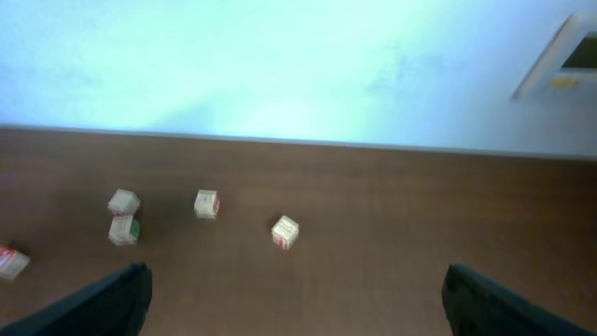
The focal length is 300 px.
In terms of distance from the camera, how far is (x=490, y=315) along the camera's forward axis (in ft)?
0.24

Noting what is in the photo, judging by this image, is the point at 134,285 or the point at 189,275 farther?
the point at 189,275

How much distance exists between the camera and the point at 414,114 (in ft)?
1.76

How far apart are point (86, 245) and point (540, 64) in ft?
2.43

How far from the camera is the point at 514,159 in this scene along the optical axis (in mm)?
582

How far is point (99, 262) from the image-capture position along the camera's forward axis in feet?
1.50

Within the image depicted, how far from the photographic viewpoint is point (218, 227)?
494 mm

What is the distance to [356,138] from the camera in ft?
1.95

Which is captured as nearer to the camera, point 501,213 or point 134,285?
point 134,285

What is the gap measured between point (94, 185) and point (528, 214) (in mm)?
761

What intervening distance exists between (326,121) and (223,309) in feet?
1.17

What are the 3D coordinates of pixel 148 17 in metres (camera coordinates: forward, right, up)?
(0.435, -0.213, 0.217)

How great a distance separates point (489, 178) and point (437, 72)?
0.767 feet

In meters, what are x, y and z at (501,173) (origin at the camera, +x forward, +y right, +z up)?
(0.561, 0.384, -0.011)

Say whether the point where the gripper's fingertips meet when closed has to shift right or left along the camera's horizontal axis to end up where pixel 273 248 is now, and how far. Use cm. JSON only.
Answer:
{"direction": "left", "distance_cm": 3.4}

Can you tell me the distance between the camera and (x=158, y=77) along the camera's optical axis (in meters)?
0.52

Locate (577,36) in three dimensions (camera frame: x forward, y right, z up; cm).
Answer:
(39.4, 37.0, 17.0)

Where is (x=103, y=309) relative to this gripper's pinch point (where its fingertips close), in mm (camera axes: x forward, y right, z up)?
(-23, -46, 1)

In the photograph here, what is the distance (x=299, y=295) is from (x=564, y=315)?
36.1 centimetres

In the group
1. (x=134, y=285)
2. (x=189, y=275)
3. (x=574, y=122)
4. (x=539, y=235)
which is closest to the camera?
(x=134, y=285)

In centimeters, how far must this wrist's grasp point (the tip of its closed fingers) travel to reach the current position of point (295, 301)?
36.1

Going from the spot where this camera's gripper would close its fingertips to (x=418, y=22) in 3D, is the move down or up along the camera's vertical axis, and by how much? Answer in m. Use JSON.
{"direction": "up", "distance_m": 0.231}

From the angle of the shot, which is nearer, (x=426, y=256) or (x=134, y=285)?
(x=134, y=285)

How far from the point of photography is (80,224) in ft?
1.64

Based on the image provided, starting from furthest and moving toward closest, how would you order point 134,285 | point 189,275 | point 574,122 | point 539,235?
point 574,122 → point 539,235 → point 189,275 → point 134,285

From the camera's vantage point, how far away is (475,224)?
49.4 centimetres

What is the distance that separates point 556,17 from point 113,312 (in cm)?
54.7
